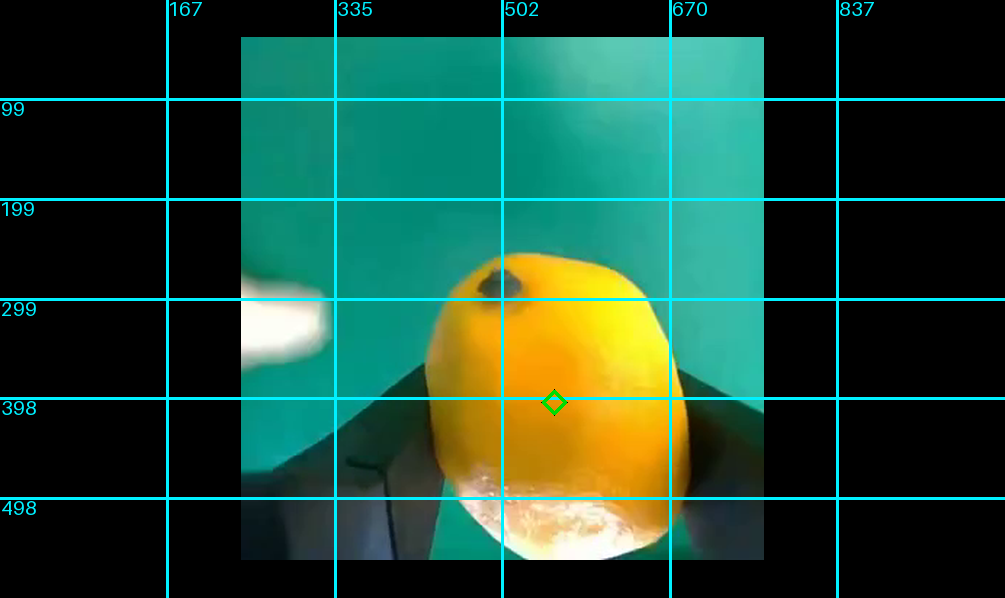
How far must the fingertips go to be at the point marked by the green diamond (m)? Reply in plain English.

Straight-line range from the fingertips to the point marked by the green diamond: 0.039 meters.

